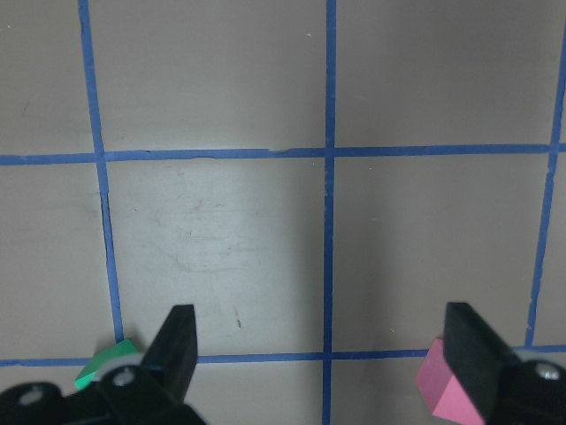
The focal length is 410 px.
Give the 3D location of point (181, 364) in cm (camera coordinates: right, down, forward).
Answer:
(-3.3, 4.6, 12.5)

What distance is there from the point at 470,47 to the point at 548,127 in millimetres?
120

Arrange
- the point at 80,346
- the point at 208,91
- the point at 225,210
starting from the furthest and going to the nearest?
the point at 80,346 → the point at 225,210 → the point at 208,91

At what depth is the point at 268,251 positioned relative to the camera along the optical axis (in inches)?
17.87

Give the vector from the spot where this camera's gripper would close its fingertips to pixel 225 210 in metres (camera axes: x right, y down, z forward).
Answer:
(-0.081, -0.040, 0.283)

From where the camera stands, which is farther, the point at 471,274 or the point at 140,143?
the point at 471,274

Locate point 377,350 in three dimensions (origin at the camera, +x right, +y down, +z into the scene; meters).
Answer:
(0.102, 0.163, 0.485)

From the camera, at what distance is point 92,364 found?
0.46 m

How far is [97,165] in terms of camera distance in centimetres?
42.7

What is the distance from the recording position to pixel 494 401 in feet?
0.31

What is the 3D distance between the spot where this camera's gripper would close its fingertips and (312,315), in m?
0.32

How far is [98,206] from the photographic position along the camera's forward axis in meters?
0.44

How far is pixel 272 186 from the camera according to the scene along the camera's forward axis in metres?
0.44

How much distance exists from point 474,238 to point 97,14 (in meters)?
0.45

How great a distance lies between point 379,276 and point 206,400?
254 millimetres

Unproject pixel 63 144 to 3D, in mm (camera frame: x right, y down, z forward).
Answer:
(-232, -68, 422)

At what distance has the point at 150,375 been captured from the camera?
106 millimetres

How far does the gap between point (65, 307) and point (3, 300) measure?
0.07 meters

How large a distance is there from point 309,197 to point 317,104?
0.313 ft

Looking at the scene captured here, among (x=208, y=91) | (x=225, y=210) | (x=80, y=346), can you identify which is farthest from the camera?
(x=80, y=346)

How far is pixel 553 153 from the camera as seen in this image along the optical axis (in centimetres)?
43.8

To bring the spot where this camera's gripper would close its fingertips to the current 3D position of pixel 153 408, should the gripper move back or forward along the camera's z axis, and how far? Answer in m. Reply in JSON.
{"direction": "back", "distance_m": 0.076}

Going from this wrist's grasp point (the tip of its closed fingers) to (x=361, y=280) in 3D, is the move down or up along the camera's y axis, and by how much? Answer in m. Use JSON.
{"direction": "down", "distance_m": 0.039}

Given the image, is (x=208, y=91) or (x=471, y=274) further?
(x=471, y=274)

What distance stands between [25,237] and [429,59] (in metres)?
0.46

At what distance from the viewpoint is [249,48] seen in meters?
0.41

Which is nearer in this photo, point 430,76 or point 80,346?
point 430,76
